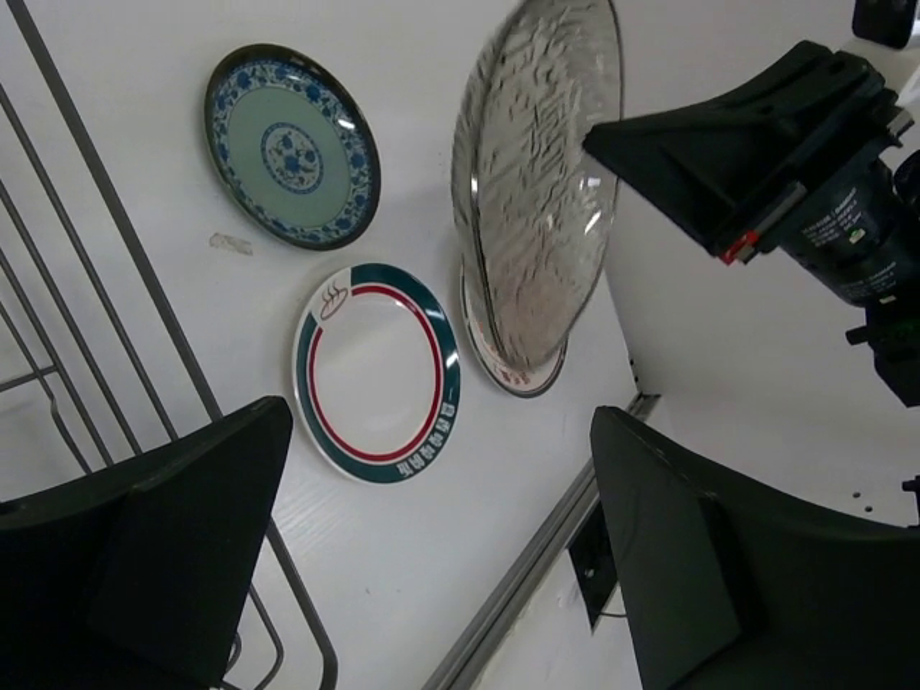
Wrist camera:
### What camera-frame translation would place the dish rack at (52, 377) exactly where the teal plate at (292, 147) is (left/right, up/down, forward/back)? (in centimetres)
right by 8.7 cm / up by 16.6 cm / forward by 13.0 cm

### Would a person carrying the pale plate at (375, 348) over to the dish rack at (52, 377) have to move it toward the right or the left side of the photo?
left

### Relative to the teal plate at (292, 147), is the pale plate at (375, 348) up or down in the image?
down

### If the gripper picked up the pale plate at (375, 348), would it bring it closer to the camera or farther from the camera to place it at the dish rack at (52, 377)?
closer

